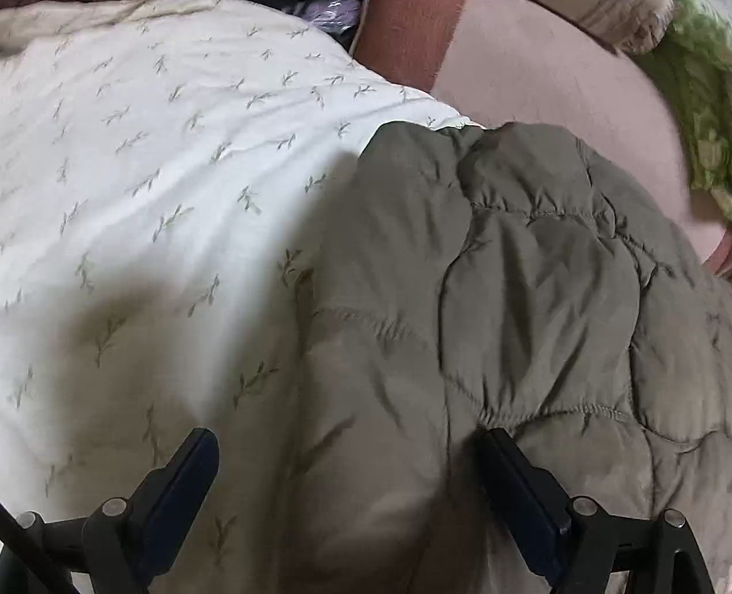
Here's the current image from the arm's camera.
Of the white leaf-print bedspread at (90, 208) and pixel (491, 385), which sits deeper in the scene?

the white leaf-print bedspread at (90, 208)

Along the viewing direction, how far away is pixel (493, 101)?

around 367 millimeters

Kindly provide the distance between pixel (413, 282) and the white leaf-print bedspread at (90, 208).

around 190 millimeters

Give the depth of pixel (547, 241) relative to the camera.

around 138 millimeters

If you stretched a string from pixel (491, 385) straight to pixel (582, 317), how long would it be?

around 47 millimeters

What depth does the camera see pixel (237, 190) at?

around 199 millimeters

